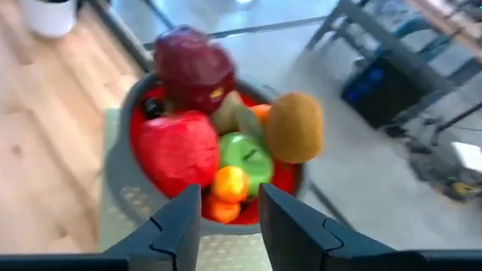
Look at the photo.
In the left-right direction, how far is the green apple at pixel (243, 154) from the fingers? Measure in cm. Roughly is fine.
Around 2 cm to the right.
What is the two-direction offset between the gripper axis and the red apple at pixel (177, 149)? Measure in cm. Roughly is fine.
Move 4 cm to the left and 2 cm down.
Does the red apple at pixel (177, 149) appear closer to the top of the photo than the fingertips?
Yes.
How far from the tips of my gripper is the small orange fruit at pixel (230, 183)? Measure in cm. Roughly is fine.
It measures 14 cm.
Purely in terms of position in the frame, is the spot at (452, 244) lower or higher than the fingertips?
In the frame, the spot at (452, 244) appears lower than the fingertips.
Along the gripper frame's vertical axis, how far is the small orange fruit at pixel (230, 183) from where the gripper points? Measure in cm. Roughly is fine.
Move the gripper 6 cm down.
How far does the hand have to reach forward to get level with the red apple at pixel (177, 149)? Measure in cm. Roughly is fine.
About 11 cm along the axis.
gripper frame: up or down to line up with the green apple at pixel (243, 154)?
It's down.
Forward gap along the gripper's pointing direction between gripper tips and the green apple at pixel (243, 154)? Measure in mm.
170 mm ahead.
